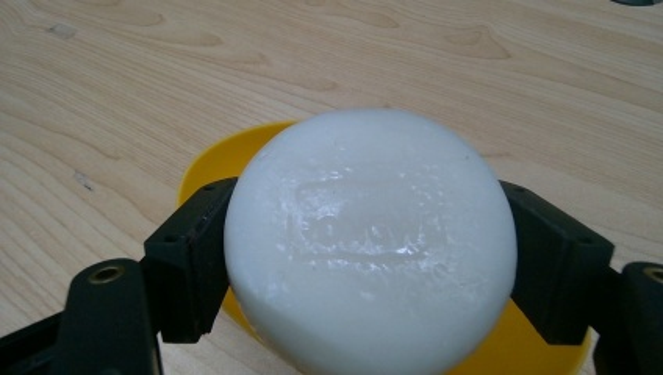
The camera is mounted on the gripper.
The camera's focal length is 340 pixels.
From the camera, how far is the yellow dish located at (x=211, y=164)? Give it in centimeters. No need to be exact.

12 centimetres

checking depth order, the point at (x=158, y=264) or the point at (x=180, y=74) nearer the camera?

The point at (x=158, y=264)

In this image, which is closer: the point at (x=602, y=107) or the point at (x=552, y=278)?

The point at (x=552, y=278)

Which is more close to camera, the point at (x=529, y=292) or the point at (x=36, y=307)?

The point at (x=529, y=292)

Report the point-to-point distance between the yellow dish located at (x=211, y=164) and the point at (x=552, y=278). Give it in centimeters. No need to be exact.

11 centimetres

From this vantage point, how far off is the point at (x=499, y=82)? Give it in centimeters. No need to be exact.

19 centimetres

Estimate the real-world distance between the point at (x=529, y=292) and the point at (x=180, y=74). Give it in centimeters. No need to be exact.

21 centimetres

